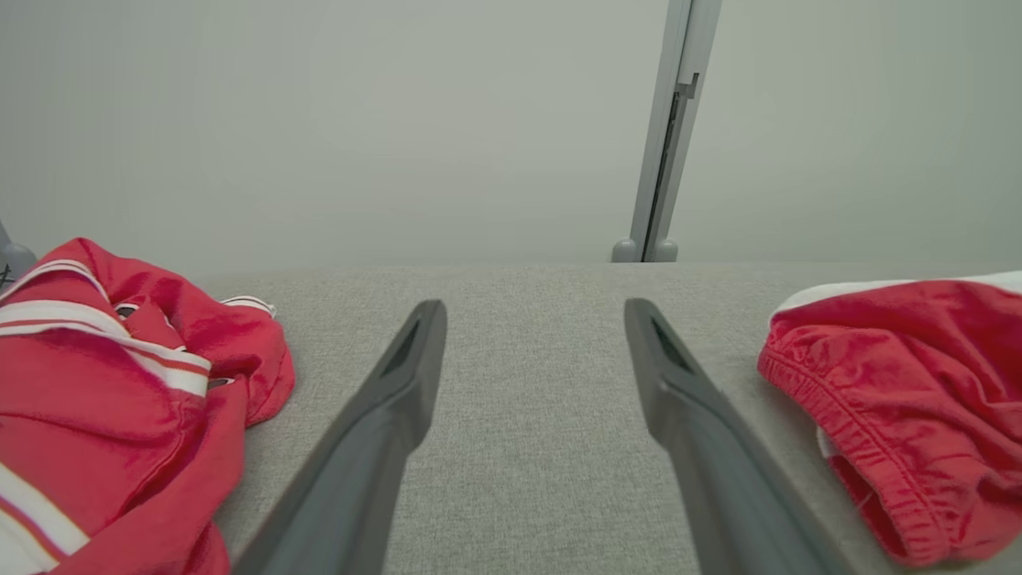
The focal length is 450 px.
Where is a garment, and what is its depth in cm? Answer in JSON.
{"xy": [962, 392], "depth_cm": 19.3}
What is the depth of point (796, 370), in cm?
23.7
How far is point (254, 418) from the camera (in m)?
0.233
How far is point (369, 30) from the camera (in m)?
0.570
